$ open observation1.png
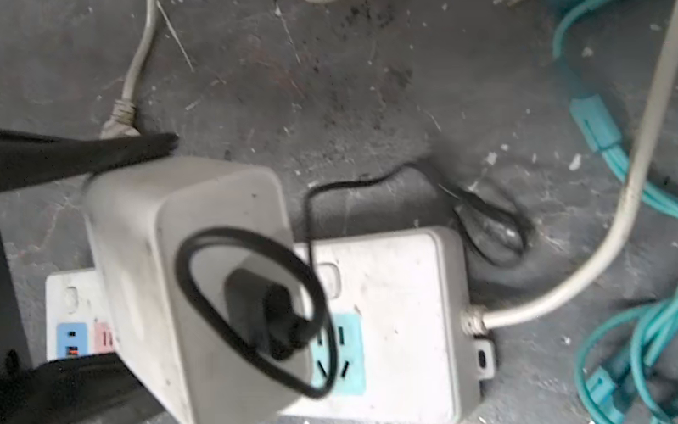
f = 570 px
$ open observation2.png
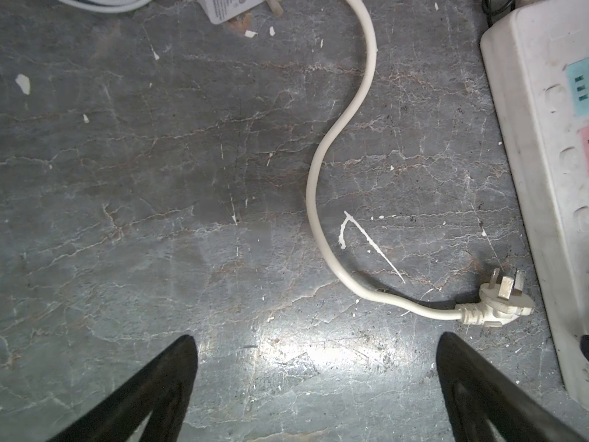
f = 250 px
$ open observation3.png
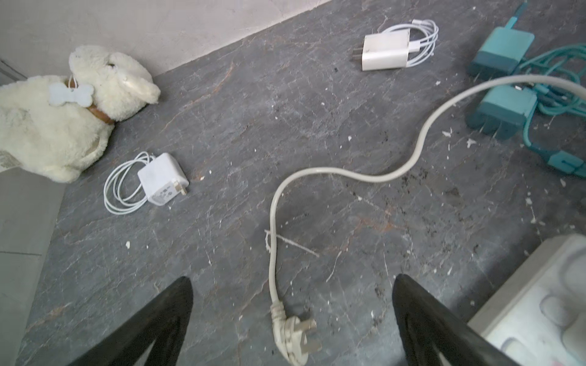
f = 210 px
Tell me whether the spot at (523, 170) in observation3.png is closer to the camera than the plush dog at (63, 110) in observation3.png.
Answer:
Yes
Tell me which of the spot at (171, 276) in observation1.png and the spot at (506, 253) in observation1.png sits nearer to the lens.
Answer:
spot at (171, 276) in observation1.png
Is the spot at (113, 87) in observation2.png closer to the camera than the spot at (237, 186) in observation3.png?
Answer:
Yes
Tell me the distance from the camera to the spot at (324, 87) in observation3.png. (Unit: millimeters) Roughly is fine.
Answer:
317
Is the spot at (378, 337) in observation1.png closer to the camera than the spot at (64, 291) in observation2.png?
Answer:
No
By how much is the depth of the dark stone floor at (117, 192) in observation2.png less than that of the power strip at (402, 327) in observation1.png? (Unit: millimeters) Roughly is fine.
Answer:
95
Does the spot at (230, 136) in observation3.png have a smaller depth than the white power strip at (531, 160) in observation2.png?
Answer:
No
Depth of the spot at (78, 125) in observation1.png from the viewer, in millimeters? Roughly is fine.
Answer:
444
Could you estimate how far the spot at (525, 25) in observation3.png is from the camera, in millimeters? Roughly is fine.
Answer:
279
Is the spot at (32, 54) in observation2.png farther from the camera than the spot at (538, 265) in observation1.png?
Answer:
No
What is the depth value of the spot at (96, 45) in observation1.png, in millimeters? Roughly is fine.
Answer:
432
